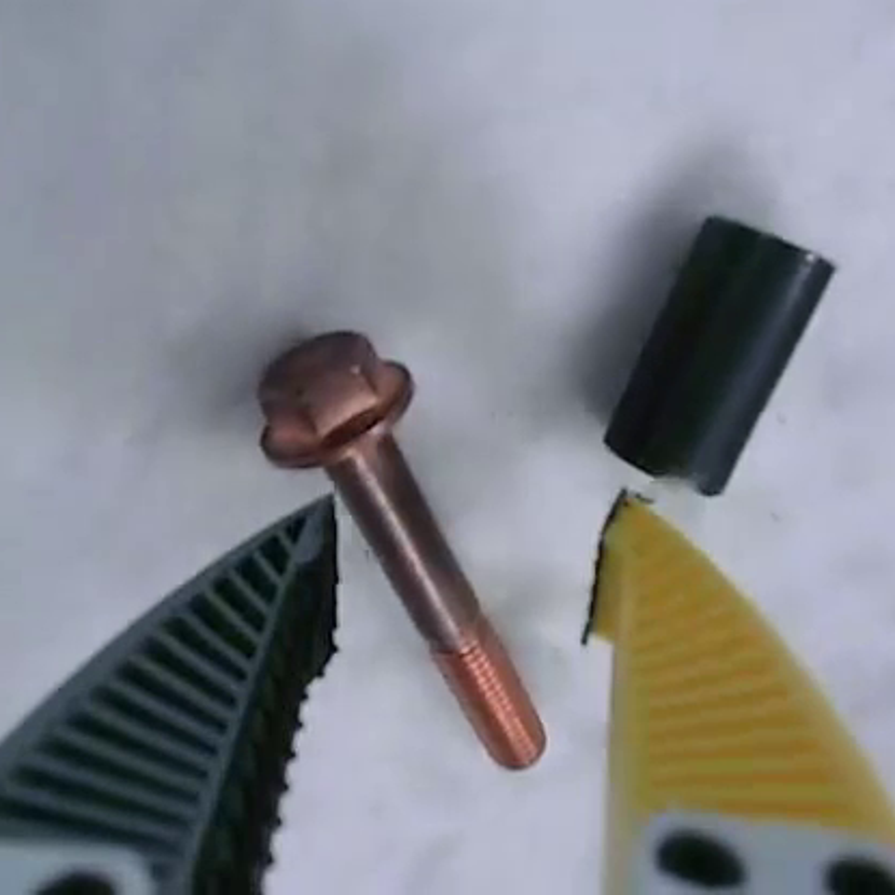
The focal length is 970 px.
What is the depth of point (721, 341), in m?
0.13
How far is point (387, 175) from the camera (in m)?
0.13
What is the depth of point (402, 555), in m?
0.14
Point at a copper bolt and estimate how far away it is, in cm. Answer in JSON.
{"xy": [400, 546], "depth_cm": 13.4}
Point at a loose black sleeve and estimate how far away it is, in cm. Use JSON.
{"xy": [719, 354], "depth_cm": 13.3}
